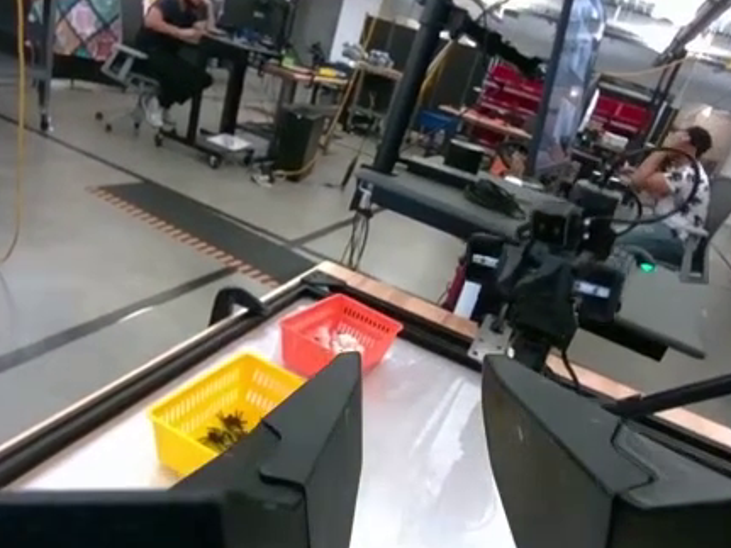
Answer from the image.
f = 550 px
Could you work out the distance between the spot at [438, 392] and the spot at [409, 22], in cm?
~497.2 cm
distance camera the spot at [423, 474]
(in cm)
~58.4 cm
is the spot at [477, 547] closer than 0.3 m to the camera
No
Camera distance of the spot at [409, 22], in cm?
~505.0 cm
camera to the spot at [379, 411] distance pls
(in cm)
~66.7 cm
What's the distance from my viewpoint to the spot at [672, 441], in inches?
~30.1 in
